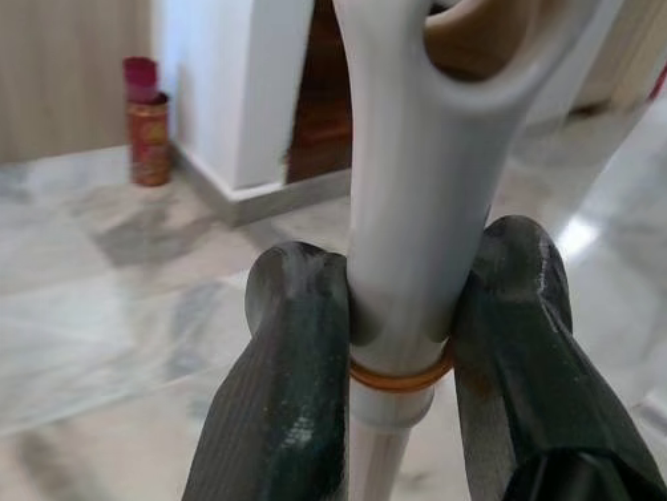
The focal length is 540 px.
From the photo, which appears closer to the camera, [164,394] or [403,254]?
[403,254]

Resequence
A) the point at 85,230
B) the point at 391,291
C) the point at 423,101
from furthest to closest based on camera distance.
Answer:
the point at 85,230 → the point at 391,291 → the point at 423,101

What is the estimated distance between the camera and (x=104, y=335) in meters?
1.038

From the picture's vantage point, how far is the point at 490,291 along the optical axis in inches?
3.19

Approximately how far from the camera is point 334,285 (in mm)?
85

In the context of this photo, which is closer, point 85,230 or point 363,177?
point 363,177

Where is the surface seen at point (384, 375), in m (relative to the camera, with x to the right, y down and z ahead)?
(0.009, 0.023, 0.099)

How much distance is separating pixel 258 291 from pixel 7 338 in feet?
3.555

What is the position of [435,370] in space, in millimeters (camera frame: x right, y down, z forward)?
(19, 23, 101)

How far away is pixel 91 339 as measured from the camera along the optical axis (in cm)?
102.7

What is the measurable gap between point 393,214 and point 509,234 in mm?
33

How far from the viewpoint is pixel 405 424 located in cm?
12.0

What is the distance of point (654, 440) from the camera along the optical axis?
3.531 feet

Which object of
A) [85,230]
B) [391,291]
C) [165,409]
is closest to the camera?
[391,291]

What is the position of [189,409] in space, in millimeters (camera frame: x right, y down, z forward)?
(-252, 279, 957)

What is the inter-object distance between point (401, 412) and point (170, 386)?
948mm

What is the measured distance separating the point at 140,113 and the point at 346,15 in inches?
52.04

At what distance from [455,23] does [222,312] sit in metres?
1.100

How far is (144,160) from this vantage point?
1345mm

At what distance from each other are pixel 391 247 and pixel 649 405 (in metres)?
1.281

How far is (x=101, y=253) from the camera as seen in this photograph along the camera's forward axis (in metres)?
1.196

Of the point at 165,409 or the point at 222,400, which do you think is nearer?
the point at 222,400

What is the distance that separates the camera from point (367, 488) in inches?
5.45
